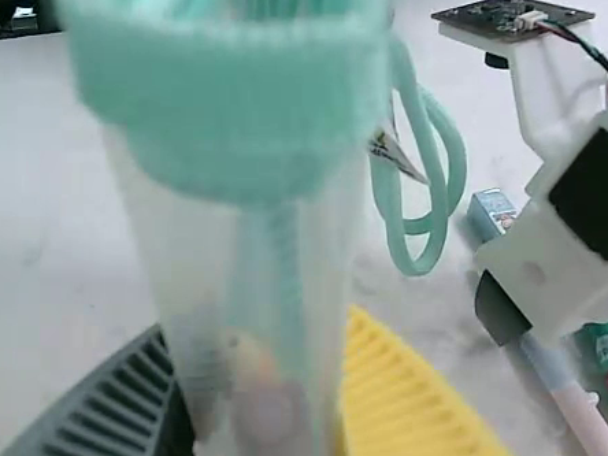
point 444,375 compared to point 596,159, nearer: Point 596,159
point 22,208/point 503,33 closer to camera: Point 503,33
point 17,117 range from camera: 14.4 inches
depth reading for point 567,92: 7.6 inches
